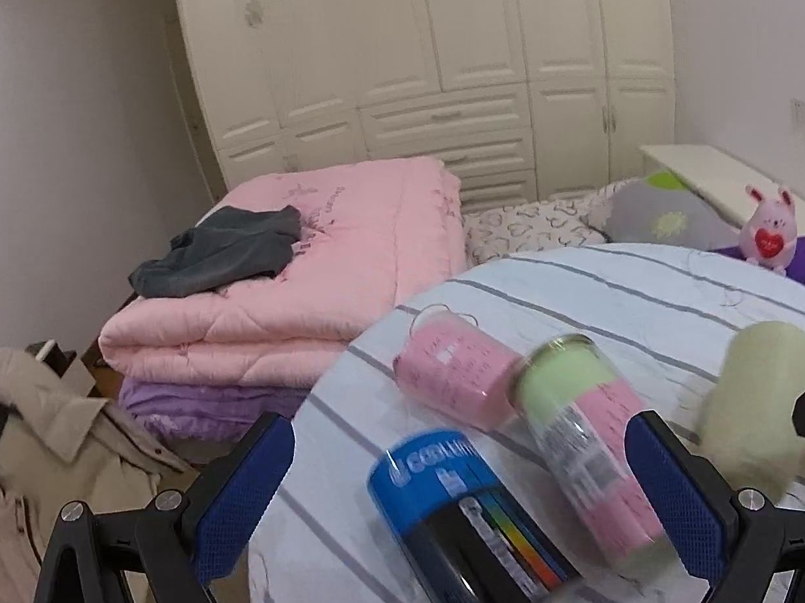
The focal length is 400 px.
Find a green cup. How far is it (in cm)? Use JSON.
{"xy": [765, 397], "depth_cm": 16.7}
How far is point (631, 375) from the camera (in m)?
0.28
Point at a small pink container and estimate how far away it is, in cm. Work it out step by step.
Location: (452, 372)
Edges: (406, 341), (511, 396)
Apparent size = √((511 − 406)² + (396 − 341)²) = 119 px
Physical size ≈ 7.5 cm
Distance from the camera = focal length × physical size ÷ apparent size = 400 × 7.5 ÷ 119 = 25.2 cm
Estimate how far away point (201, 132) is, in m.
2.75
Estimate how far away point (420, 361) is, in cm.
25.0
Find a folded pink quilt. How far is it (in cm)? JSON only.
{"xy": [296, 286], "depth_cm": 76.6}
